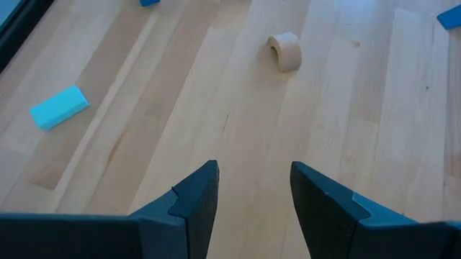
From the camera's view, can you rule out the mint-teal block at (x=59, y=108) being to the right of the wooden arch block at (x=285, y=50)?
yes
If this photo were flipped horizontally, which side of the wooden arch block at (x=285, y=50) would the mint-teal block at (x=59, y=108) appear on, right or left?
right
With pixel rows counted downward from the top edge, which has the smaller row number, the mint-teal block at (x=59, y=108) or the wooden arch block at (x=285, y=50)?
the wooden arch block
